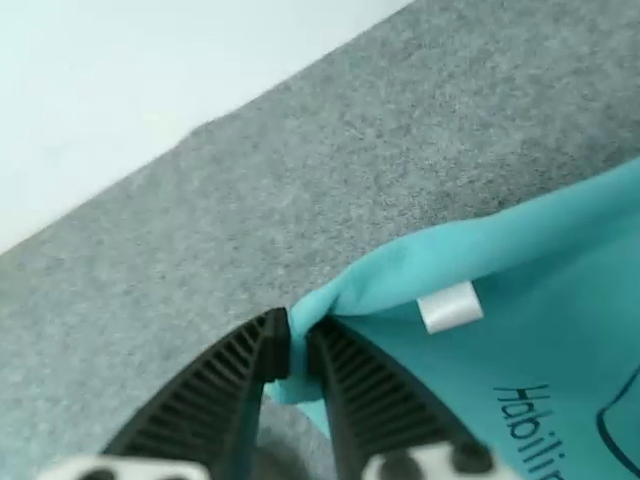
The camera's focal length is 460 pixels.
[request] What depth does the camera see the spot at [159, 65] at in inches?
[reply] Around 14.6 in
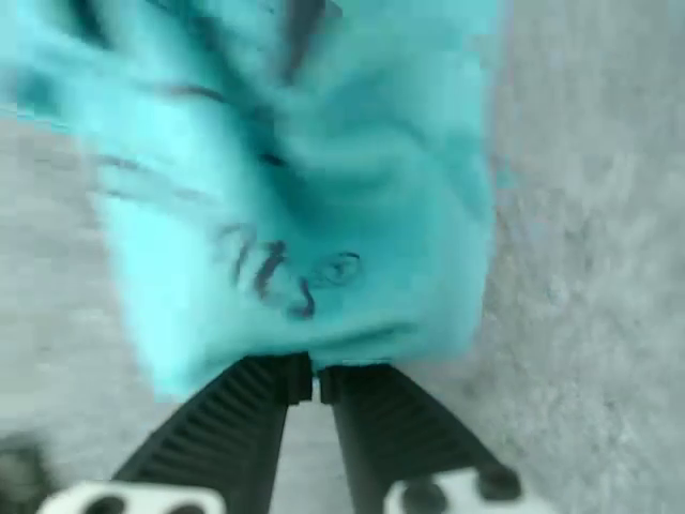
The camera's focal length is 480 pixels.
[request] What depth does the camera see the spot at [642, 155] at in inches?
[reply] Around 6.4 in
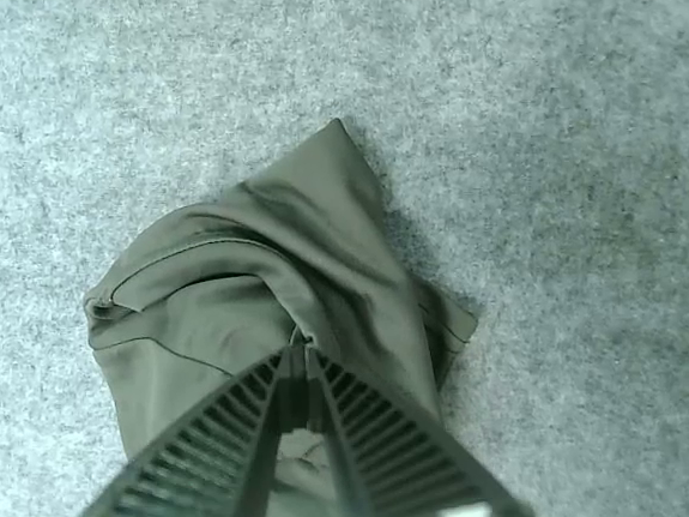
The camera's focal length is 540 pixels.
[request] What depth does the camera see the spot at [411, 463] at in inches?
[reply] Around 3.5 in
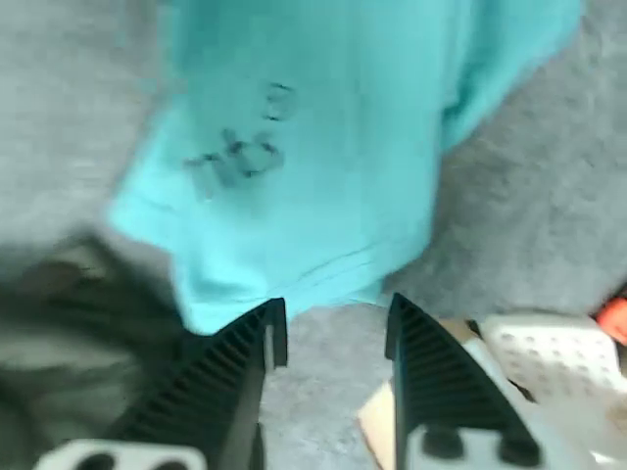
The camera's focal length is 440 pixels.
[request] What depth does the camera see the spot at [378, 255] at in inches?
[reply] Around 7.5 in
